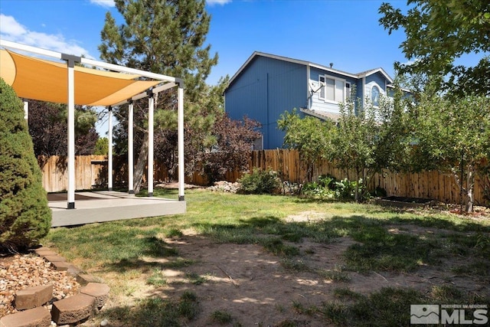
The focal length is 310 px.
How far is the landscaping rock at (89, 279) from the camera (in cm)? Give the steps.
Endpoints: (75, 277), (103, 282)
Physical span ≈ 26.5 cm
Apparent span = √((103 - 75)² + (282 - 277)²) = 28 px
Depth = focal length × physical span / apparent span = 310 × 26.5 / 28 = 293.4 cm
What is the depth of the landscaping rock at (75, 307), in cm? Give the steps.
Endpoints: (51, 316), (94, 302)
Physical span ≈ 34.2 cm
Apparent span = √((94 - 51)² + (316 - 302)²) = 45 px
Depth = focal length × physical span / apparent span = 310 × 34.2 / 45 = 235.6 cm
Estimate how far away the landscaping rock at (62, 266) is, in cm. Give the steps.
Endpoints: (52, 265), (71, 265)
Physical span ≈ 19.9 cm
Apparent span = 71 - 52 = 19 px
Depth = focal length × physical span / apparent span = 310 × 19.9 / 19 = 324.7 cm
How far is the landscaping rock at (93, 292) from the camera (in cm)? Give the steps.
Endpoints: (83, 286), (103, 306)
Physical span ≈ 24.0 cm
Apparent span = √((103 - 83)² + (306 - 286)²) = 28 px
Depth = focal length × physical span / apparent span = 310 × 24.0 / 28 = 265.7 cm
